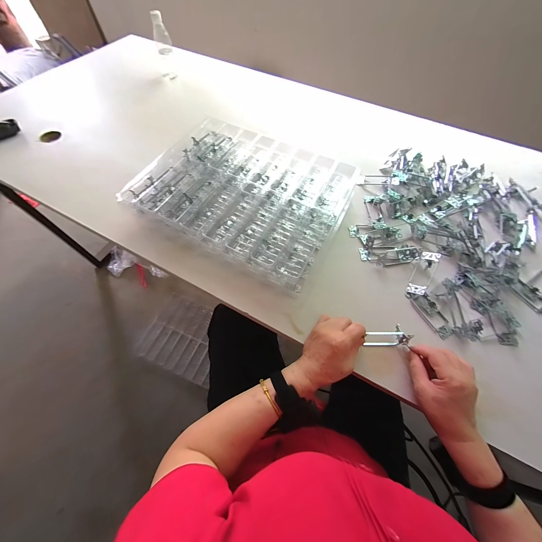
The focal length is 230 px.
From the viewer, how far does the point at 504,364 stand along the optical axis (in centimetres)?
42.0

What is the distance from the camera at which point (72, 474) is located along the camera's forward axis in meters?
0.820

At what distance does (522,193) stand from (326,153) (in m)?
0.565

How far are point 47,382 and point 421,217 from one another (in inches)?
56.17

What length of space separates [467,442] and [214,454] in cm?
35.4

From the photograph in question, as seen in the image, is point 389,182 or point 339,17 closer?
point 389,182

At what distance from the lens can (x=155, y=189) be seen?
50.4 centimetres

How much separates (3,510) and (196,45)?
2.196 metres

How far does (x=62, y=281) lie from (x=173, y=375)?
2.809 ft

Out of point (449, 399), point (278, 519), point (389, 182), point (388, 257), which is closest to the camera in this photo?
point (278, 519)

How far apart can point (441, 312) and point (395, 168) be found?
411mm

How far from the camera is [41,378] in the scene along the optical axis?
928 millimetres

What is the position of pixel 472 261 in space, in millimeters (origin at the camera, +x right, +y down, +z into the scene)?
(445, -20, 516)

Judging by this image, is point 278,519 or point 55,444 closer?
point 278,519

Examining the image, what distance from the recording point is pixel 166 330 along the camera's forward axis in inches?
44.61

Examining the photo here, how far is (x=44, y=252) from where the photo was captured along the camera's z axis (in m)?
1.232

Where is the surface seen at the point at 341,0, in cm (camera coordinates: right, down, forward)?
(39.6, -152.4, 131.4)

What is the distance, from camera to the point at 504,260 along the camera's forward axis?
20.01 inches

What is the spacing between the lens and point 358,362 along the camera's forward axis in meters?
0.420

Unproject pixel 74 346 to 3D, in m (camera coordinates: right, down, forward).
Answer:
(-0.888, 0.340, 1.053)

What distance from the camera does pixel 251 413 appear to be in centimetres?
36.1

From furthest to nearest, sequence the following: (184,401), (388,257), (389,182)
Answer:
(184,401)
(389,182)
(388,257)

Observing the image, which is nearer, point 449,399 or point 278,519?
point 278,519
